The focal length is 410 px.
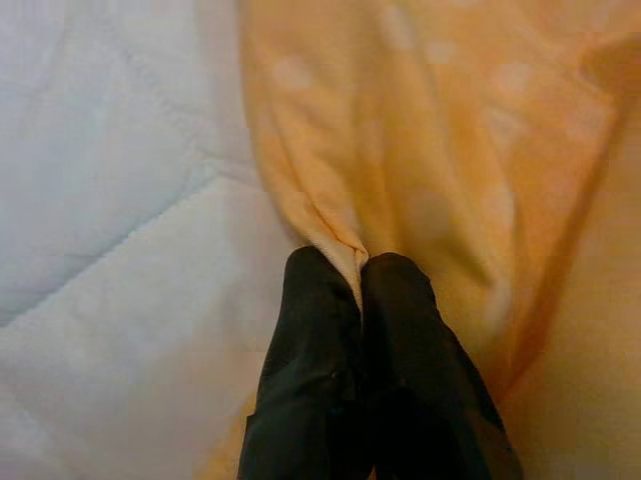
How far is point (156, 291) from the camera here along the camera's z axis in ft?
0.328

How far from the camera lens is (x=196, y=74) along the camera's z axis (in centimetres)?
11.3

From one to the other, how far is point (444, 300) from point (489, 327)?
0.010 metres

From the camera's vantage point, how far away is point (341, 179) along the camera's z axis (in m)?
0.097

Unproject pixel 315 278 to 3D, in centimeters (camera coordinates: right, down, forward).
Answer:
(-0.1, 0.7, 7.8)

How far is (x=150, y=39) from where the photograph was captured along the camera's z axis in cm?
11.9

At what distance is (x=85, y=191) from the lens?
0.102 m

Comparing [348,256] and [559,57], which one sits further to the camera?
[559,57]

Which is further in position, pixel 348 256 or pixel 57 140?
pixel 57 140

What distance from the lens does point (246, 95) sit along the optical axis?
0.350 feet

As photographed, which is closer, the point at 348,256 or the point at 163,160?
the point at 348,256

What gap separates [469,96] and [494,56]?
0.015m

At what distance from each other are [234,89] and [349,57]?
0.032 meters

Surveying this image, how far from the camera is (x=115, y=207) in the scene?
10.3 centimetres

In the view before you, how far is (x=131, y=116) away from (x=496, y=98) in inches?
3.76

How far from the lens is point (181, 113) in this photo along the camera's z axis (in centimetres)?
11.1

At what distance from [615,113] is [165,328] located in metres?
0.123

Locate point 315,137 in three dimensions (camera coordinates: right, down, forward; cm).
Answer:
(-0.1, -2.5, 9.8)

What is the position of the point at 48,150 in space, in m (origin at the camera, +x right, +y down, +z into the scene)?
(-0.070, -0.023, 0.106)

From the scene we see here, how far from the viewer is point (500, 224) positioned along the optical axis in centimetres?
9.0
